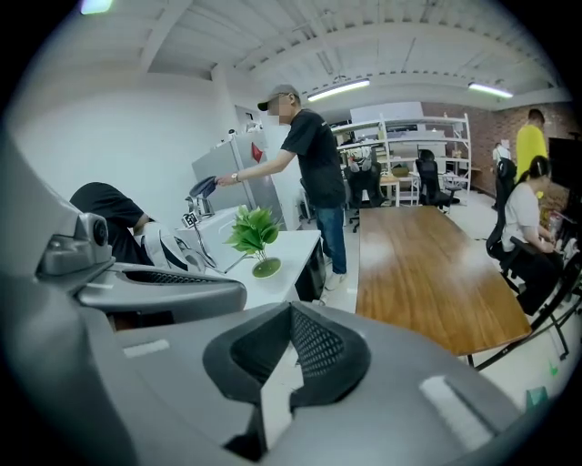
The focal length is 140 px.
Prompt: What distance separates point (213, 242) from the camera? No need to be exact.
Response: Around 563 millimeters.

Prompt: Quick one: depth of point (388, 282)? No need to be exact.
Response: Around 383 millimeters.

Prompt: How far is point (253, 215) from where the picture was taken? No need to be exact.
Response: Around 378 millimeters.

